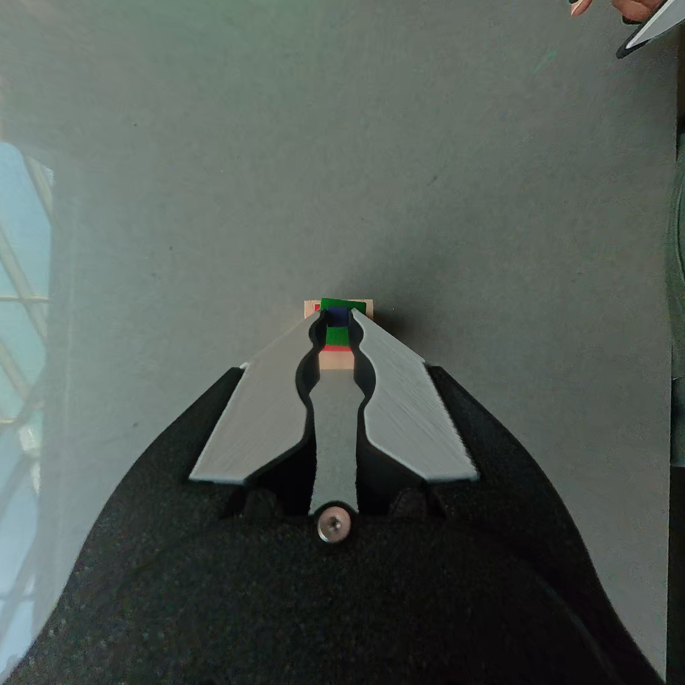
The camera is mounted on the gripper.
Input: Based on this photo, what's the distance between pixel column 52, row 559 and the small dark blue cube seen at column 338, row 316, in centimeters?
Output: About 33.5 cm apart.
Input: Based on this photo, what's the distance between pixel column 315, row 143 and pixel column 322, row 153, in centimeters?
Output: About 1.1 cm apart.
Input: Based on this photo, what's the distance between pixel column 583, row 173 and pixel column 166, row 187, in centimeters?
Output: About 38.2 cm apart.
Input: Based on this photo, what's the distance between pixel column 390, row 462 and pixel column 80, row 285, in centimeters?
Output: About 31.4 cm apart.
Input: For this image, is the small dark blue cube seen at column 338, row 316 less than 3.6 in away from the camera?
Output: nope
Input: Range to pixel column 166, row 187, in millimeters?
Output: Estimated at 256 mm.
